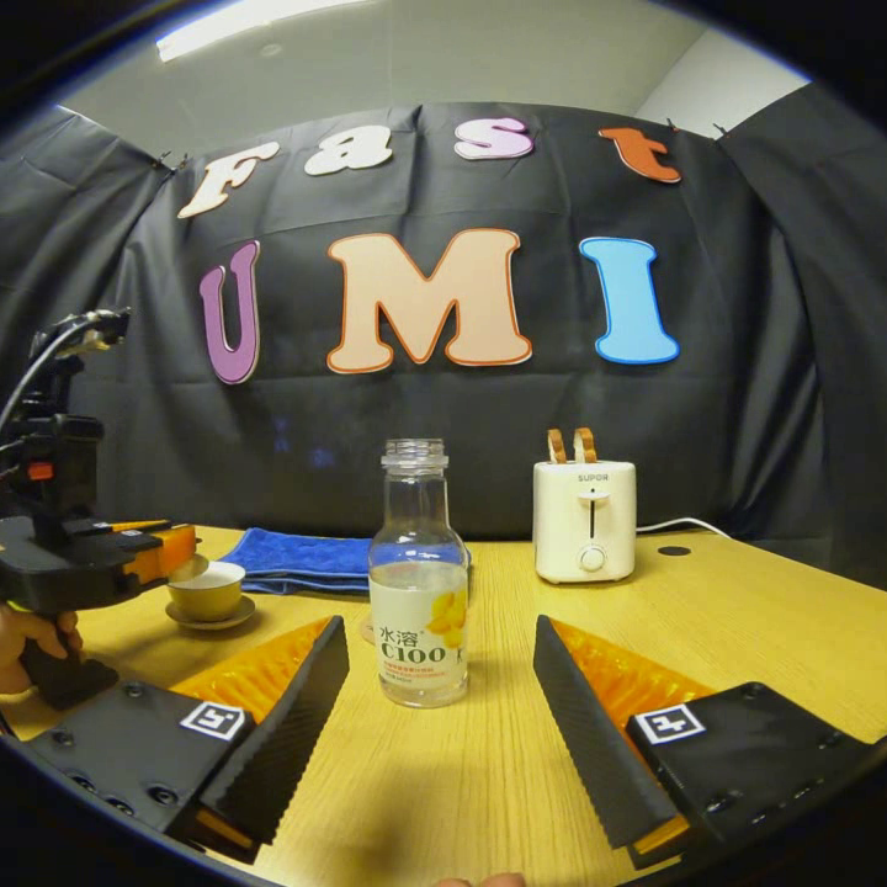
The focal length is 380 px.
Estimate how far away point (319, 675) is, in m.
0.101
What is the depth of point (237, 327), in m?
0.619
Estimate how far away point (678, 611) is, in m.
0.314
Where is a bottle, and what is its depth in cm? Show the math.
Position in the image: (415, 546)
Endpoints: (368, 573), (467, 573)
Size in the image = 467 - 368 = 99 px
Physical size ≈ 5.7 cm
Distance from the camera = focal length × physical size / size in the image = 380 × 5.7 / 99 = 21.9 cm
